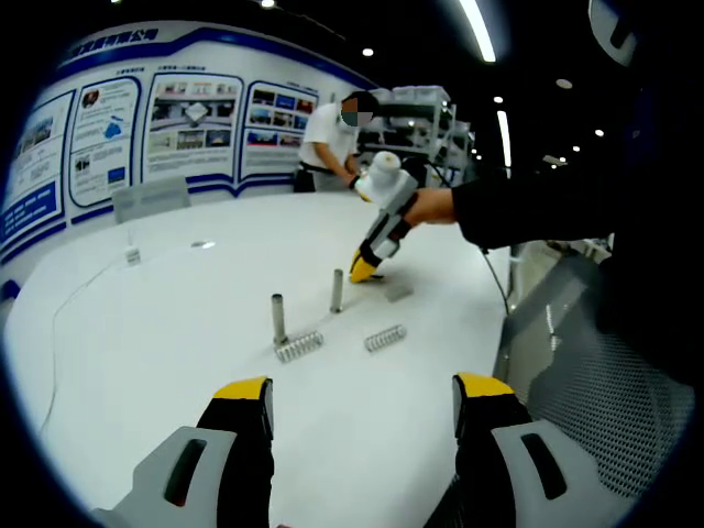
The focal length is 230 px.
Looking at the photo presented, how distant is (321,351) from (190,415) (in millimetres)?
150

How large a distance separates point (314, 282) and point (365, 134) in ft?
8.689

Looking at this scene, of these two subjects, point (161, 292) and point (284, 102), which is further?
point (284, 102)

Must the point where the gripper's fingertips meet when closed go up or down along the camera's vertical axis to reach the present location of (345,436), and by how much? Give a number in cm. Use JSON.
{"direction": "down", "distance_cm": 7.1}

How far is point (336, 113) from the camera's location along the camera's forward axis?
122.4 cm

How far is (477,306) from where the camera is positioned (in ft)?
1.160

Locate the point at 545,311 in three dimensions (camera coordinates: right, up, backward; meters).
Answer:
(0.271, -0.060, -0.255)

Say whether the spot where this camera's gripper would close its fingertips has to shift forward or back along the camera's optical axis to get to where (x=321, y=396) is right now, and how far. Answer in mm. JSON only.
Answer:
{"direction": "forward", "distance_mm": 66}

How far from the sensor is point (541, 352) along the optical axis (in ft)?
0.706

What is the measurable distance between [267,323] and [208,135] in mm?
2174

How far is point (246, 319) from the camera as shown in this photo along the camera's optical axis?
26.0 cm

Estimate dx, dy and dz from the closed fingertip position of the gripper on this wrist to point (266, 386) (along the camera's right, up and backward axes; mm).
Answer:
(-46, 5, 24)

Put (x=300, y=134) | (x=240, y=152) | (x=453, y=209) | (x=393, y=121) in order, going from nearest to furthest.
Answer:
(x=453, y=209)
(x=240, y=152)
(x=300, y=134)
(x=393, y=121)

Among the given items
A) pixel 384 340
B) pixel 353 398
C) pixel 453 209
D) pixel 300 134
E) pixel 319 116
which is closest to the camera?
pixel 353 398

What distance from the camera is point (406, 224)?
316 millimetres

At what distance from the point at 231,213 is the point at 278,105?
1.974 metres

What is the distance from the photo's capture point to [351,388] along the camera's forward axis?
0.194 metres

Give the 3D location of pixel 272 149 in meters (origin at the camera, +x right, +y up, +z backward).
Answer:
(-0.914, 1.285, -2.119)

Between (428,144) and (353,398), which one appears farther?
(428,144)

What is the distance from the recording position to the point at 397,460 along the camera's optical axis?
0.130m

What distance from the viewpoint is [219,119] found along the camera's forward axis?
151.3 cm

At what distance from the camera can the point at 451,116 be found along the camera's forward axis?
2188 mm

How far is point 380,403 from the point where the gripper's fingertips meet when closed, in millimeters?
90

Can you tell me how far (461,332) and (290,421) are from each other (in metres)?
0.238

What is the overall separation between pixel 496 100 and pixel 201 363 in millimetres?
4626

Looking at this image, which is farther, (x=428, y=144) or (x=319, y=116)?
(x=428, y=144)

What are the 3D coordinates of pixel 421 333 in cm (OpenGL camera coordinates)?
(8.0, -8.0, -27.9)
